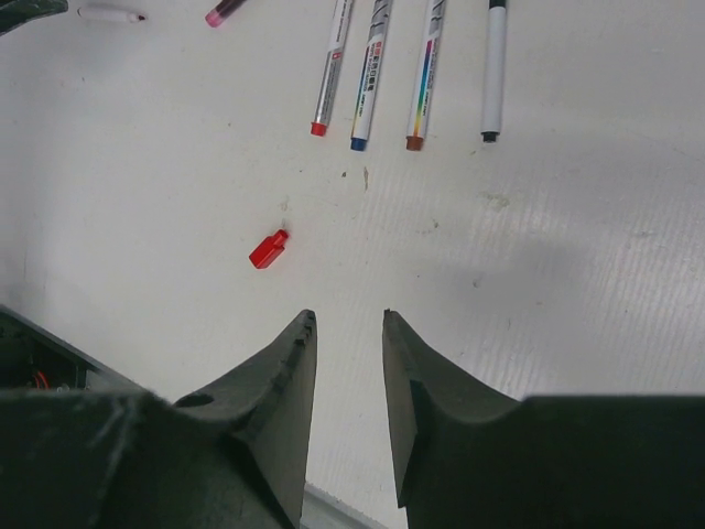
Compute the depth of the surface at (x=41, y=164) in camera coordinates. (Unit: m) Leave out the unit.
0.454
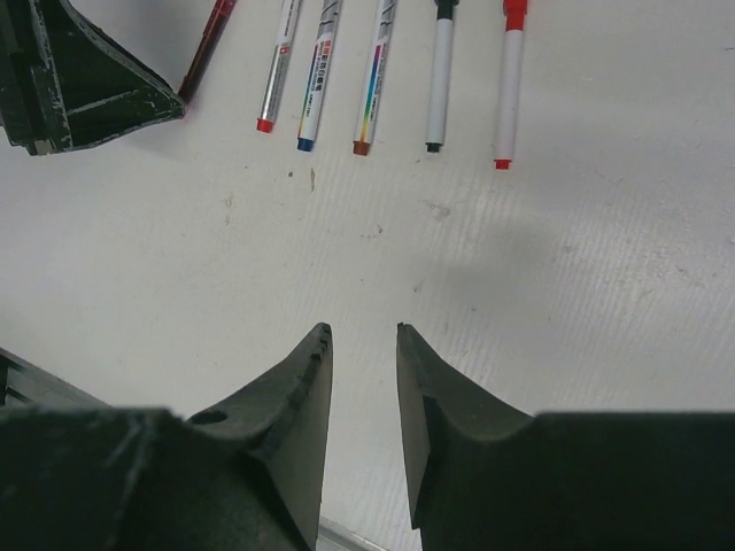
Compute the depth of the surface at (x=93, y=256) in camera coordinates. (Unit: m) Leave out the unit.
0.369
